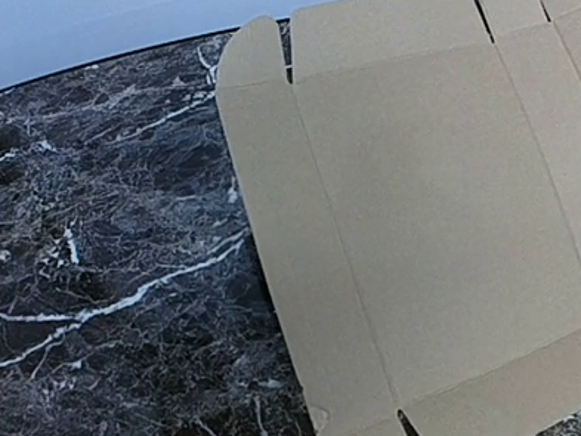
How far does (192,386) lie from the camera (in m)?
0.343

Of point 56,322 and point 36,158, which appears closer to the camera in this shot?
point 56,322

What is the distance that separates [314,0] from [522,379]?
0.492 meters

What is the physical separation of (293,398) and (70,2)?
47.9 centimetres

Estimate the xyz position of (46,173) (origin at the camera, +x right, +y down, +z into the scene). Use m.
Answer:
(-0.240, -0.043, 0.459)

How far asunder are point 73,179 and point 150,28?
223 millimetres

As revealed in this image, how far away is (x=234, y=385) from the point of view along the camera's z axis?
0.343 metres

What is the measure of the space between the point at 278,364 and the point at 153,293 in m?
0.114

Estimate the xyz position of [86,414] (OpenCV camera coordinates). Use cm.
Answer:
(-15.0, 14.2, 33.1)

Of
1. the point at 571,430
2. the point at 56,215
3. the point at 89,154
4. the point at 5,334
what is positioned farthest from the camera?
the point at 89,154

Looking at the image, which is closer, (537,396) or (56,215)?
(537,396)

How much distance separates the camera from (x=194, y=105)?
1.638 ft

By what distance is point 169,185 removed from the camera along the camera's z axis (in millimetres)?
444

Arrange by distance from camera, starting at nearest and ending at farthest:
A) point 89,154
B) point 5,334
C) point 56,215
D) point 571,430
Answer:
point 571,430
point 5,334
point 56,215
point 89,154

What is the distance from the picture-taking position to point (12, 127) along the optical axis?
50.0 centimetres

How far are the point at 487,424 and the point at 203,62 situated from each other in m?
0.451

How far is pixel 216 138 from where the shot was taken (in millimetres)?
473

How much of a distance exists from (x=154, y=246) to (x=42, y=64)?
1.055ft

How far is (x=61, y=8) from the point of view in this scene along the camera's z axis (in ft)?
1.669

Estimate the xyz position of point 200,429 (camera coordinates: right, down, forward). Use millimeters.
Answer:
(-63, 144, 324)

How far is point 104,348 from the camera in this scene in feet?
1.181

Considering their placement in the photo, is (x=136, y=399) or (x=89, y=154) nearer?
(x=136, y=399)

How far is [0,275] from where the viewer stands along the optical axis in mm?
397
